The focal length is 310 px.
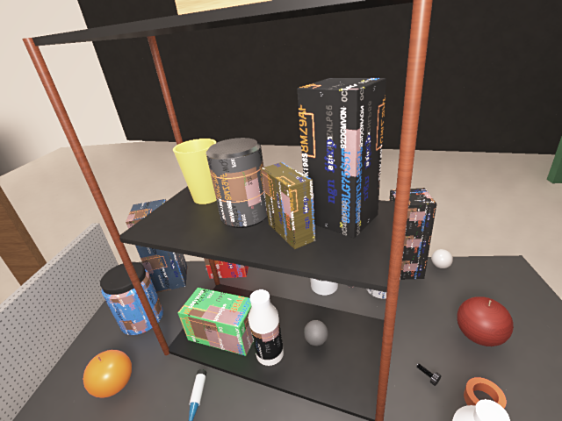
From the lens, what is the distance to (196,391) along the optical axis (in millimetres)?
501

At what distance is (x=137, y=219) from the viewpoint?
63.7 cm

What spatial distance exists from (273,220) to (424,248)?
1.256 ft

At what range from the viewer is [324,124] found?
349 millimetres

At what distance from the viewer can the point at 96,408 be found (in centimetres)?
51.1

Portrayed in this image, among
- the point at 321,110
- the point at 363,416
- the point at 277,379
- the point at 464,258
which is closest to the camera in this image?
the point at 321,110

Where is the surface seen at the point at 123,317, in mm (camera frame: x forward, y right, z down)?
(601, -302, 206)

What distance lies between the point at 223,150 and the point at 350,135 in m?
0.165

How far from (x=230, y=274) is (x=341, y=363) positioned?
329mm

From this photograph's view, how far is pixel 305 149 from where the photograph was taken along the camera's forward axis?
0.384 meters

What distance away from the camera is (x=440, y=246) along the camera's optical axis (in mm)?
2171

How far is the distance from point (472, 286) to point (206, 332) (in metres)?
0.543

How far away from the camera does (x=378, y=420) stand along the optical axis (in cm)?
43.6

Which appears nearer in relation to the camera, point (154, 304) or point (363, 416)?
point (363, 416)

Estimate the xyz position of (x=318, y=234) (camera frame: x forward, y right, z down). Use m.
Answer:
(0.412, 0.049, 0.032)

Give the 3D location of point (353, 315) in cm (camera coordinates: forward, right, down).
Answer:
(61.0, 14.1, 20.4)

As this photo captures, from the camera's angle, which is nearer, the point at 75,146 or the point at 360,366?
the point at 75,146

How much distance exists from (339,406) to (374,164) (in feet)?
1.180

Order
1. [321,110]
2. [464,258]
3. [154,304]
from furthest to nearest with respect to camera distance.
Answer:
[464,258] → [154,304] → [321,110]

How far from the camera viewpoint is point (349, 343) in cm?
55.8

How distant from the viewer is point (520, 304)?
60.2 cm

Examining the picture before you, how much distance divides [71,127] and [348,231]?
359 millimetres

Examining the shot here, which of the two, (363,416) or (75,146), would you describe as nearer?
(75,146)
